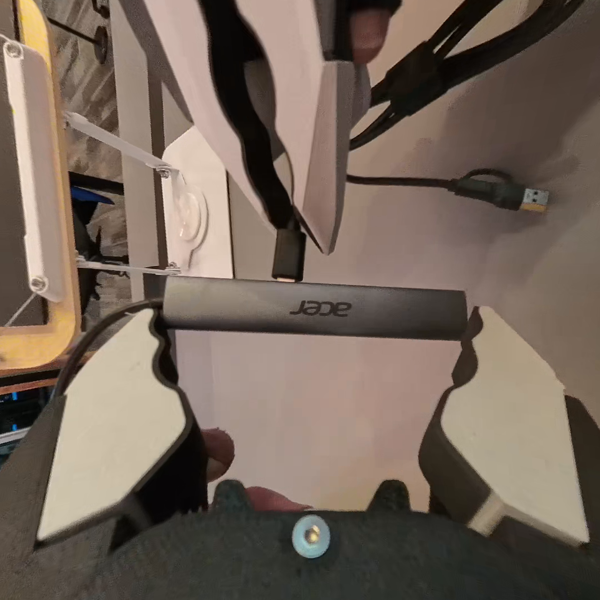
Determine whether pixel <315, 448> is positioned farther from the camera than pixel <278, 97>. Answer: yes
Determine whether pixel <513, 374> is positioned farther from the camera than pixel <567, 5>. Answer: no
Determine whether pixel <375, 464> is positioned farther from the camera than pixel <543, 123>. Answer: yes
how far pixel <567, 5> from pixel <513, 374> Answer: 190 mm
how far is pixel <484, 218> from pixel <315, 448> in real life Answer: 250 mm
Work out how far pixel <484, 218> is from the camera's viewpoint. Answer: 195 mm
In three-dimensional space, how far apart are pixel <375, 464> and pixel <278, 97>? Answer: 266 mm
